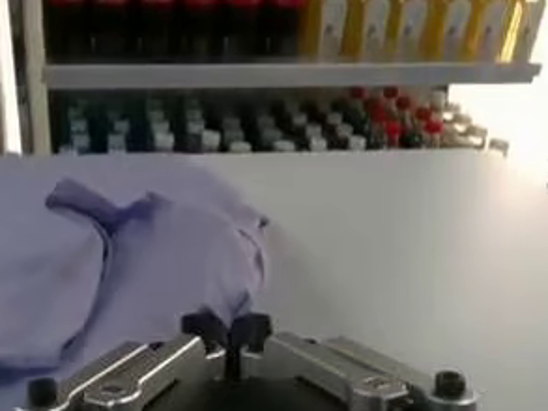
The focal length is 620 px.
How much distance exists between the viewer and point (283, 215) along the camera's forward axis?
0.43m

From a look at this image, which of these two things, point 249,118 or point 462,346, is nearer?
point 462,346

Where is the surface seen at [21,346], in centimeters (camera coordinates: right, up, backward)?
(-12.1, -6.7, -28.6)

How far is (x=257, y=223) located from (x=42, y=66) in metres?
0.66

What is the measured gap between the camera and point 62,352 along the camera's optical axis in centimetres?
28.5

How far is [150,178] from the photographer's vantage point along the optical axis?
45.5 cm

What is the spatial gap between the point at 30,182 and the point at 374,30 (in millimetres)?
764

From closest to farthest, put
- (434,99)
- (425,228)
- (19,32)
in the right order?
1. (425,228)
2. (19,32)
3. (434,99)

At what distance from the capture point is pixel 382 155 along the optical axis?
540mm

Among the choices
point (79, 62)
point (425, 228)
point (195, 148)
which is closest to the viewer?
point (425, 228)

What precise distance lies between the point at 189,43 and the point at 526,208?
26.44 inches

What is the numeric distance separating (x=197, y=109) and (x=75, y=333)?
94.2 cm

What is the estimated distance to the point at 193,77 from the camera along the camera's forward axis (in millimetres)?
988

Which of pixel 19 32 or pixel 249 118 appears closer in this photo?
pixel 19 32

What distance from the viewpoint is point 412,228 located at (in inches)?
16.94

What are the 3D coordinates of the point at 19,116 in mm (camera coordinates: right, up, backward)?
(-377, 131, -880)

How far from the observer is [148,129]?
1.10 metres

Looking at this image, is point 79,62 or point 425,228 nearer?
point 425,228

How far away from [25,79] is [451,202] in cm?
68.4

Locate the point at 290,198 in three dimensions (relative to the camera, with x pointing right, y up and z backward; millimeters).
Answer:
(11, 5, -453)

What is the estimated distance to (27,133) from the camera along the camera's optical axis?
0.92 m

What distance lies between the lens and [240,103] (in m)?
1.28

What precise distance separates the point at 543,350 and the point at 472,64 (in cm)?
86.5
